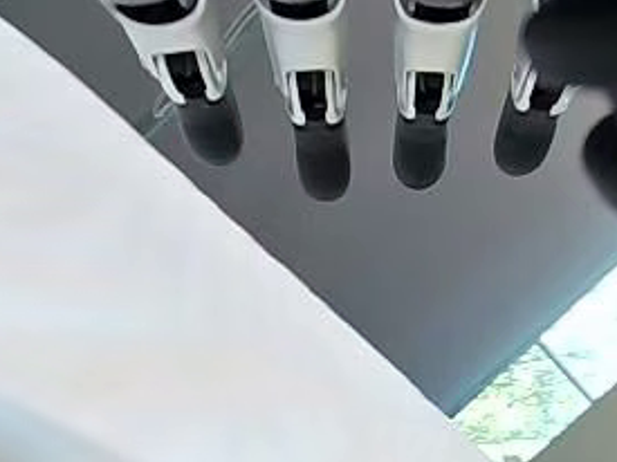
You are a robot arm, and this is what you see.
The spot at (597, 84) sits 6 cm from the camera.
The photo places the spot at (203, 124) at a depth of 19 cm.
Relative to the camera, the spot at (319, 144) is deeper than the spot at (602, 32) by 13 cm.
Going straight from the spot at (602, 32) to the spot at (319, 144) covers 14 cm.
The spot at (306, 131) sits 19 cm from the camera.
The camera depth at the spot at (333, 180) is 20 cm.
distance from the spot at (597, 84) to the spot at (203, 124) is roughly 14 cm
